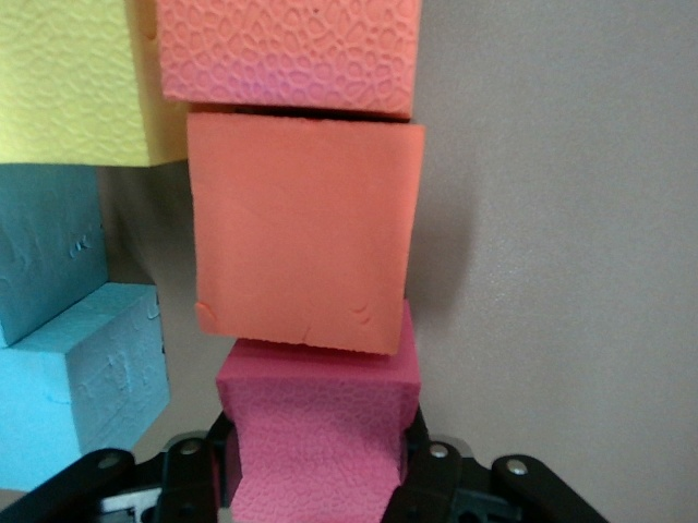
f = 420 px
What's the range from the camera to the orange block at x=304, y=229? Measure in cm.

Its depth is about 10.7 cm.

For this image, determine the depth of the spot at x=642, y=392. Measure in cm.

It's roughly 17.3 cm from the lens.

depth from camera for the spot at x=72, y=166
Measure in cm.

16.1 cm or so.

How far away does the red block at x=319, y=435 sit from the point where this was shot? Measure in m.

Approximately 0.129 m.

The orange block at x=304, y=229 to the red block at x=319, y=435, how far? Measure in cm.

Straight line: 6.5 cm.

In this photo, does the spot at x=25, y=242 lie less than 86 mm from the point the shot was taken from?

no

